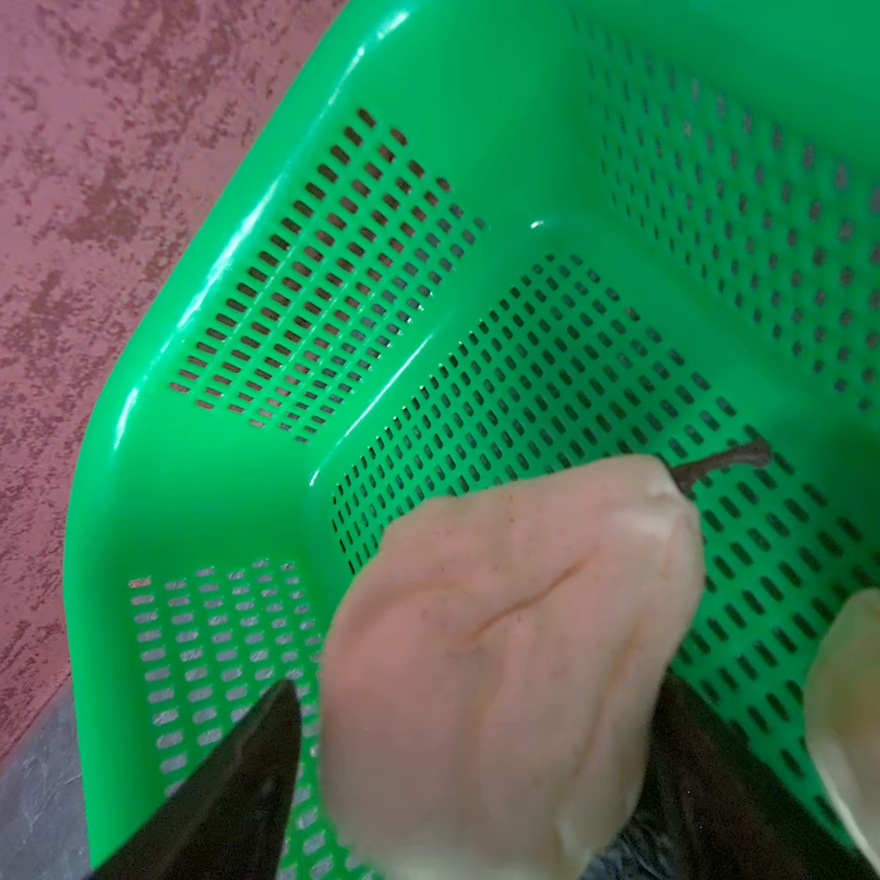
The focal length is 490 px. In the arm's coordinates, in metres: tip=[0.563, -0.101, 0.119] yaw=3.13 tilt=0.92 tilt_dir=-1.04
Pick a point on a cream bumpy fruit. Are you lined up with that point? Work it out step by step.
Cream bumpy fruit: pixel (514, 609)
Going straight down, the gripper lands at: (465, 709)
Offset right in the image ≈ 0.016 m
Offset up in the image ≈ 0.018 m
Image right, in the arm's axes = (cos(yaw), sin(yaw)) = (cos(3.13), sin(3.13)) = (-1.000, 0.012)
Image up, in the arm's axes = (-sin(yaw), cos(yaw)) = (-0.012, -1.000)
Move = offset right · image right + offset up · image up = 0.016 · (-1.000, 0.012) + 0.018 · (-0.012, -1.000) = (-0.016, -0.018) m
New position = tip + move = (0.563, -0.101) + (-0.016, -0.018) = (0.547, -0.119) m
Length of the move = √((-0.016)² + (-0.018)²) = 0.024 m
Lined up (within 0.02 m)? 0.024 ≥ 0.02, so no
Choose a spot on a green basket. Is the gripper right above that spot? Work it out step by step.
Green basket: pixel (536, 114)
Going straight down, the gripper lands at: (465, 709)
Offset right in the image ≈ 0.003 m
Offset up in the image ≈ 0.166 m
Image right, in the arm's axes = (cos(yaw), sin(yaw)) = (cos(3.13), sin(3.13)) = (-1.000, 0.012)
Image up, in the arm's axes = (-sin(yaw), cos(yaw)) = (-0.012, -1.000)
Move = offset right · image right + offset up · image up = 0.003 · (-1.000, 0.012) + 0.166 · (-0.012, -1.000) = (-0.005, -0.166) m
New position = tip + move = (0.563, -0.101) + (-0.005, -0.166) = (0.558, -0.267) m
Length of the move = √((-0.005)² + (-0.166)²) = 0.166 m
Lined up (within 0.02 m)? 0.166 ≥ 0.02, so no
